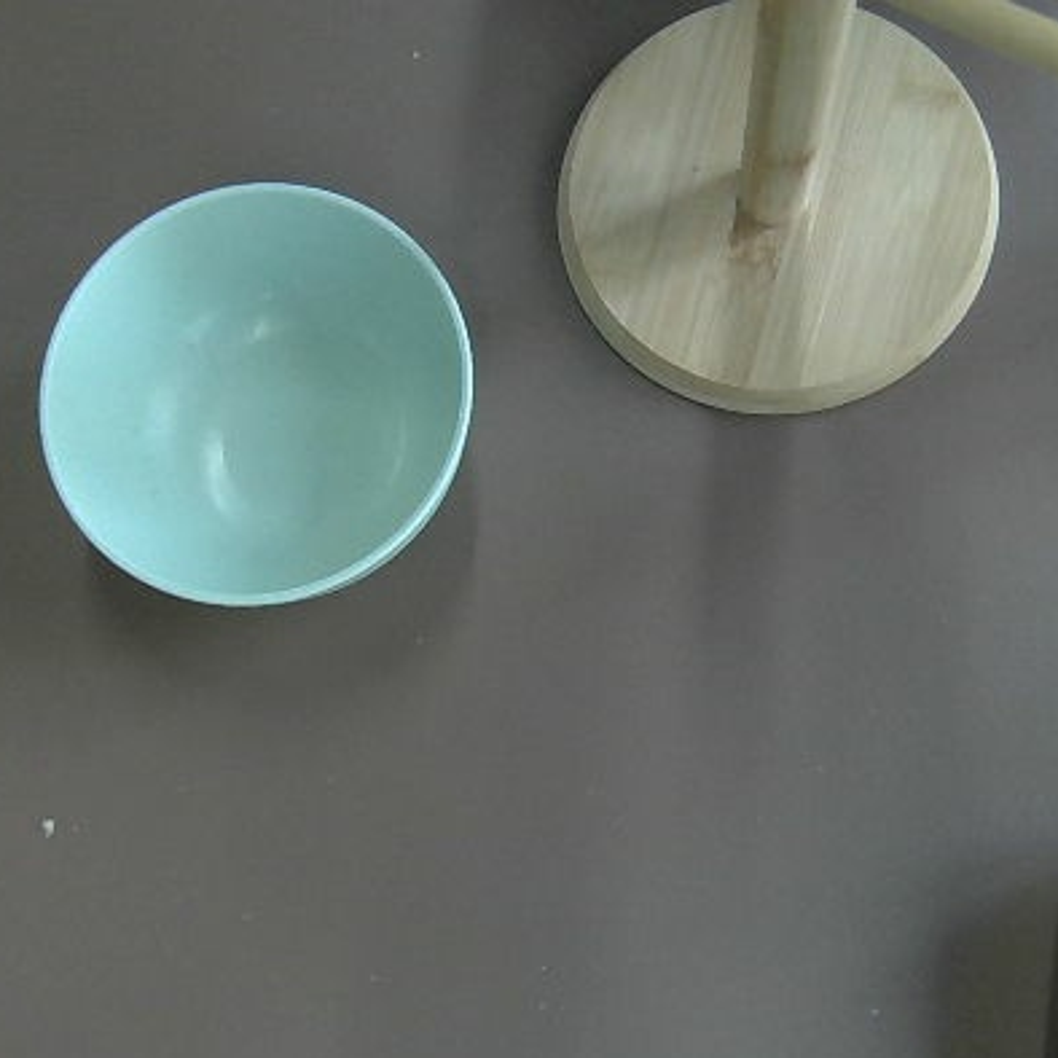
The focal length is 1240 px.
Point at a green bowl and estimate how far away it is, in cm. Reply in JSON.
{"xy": [256, 388], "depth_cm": 42.6}
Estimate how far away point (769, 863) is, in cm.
40.0
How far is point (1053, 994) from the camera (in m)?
0.388
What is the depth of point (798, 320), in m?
0.416
